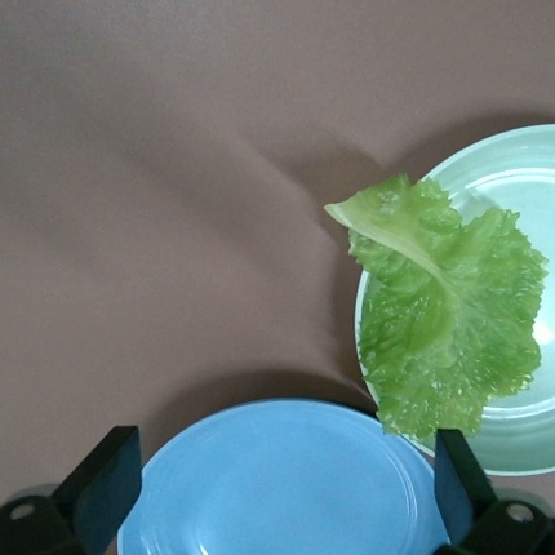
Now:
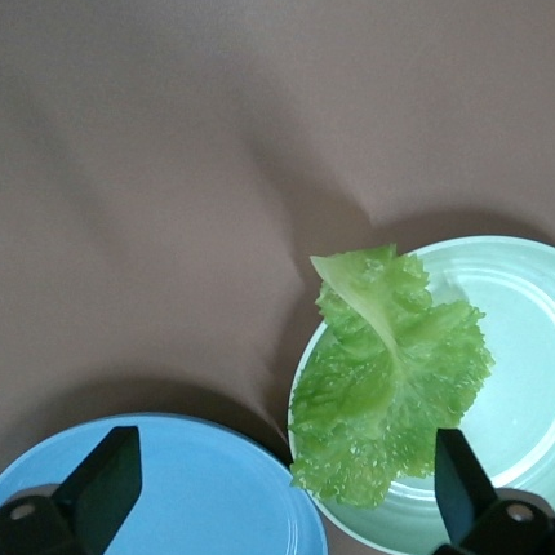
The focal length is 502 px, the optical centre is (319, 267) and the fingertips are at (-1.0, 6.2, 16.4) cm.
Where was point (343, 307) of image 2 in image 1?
[377, 249]
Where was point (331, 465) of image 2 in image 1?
[417, 405]
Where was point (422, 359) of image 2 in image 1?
[471, 276]
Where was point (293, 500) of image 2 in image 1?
[396, 451]
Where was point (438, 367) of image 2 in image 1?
[491, 281]
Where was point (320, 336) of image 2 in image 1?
[366, 285]
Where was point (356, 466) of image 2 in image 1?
[443, 399]
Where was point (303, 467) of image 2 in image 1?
[390, 412]
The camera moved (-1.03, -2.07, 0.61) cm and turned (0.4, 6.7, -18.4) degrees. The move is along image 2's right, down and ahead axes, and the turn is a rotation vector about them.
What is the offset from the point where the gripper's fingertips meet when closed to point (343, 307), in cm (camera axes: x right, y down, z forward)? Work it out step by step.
Match in image 1: (377, 249)
Lens distortion: small
Without the rotation = (377, 249) rotated by (-0.4, -6.7, 18.4) degrees = (321, 262)
Parallax in y = 262 - 307 = -45 px
Pixels from centre = 262 - 267 = -5 px
Depth = (focal length * move down - pixels from centre * move ahead) / parallax = (502 * (-2.07) - (-5) * 0.61) / (-45) = (-1039.14 - (-3.05)) / (-45) = -1036.09 / (-45) = 23.0 cm
Right of the camera = (x - centre x) * depth / focal length = (343 - 319) * 23.0 / 502 = 1.1 cm
Down from the camera = (y - centre y) * depth / focal length = (307 - 267) * 23.0 / 502 = 1.8 cm
Offset = (right, down, depth) - fingertips = (1.1, 1.8, 23.0) - (-1.0, 6.2, 16.4) = (2.1, -4.4, 6.6) cm
Between the fingers? no
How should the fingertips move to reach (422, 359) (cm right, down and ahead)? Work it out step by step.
Match in image 1: (471, 276)
Lens distortion: small
Without the rotation = (471, 276) rotated by (-0.4, -6.7, 18.4) degrees = (399, 316)
Parallax in y = 316 - 359 = -43 px
Pixels from centre = 316 - 267 = 49 px
Depth = (focal length * move down - pixels from centre * move ahead) / parallax = (502 * (-2.07) - 49 * 0.61) / (-43) = (-1039.14 - 29.89) / (-43) = -1069.03 / (-43) = 24.9 cm
Right of the camera = (x - centre x) * depth / focal length = (422 - 319) * 24.9 / 502 = 5.1 cm
Down from the camera = (y - centre y) * depth / focal length = (359 - 267) * 24.9 / 502 = 4.6 cm
Offset = (right, down, depth) - fingertips = (5.1, 4.6, 24.9) - (-1.0, 6.2, 16.4) = (6.1, -1.6, 8.5) cm
Between the fingers? no
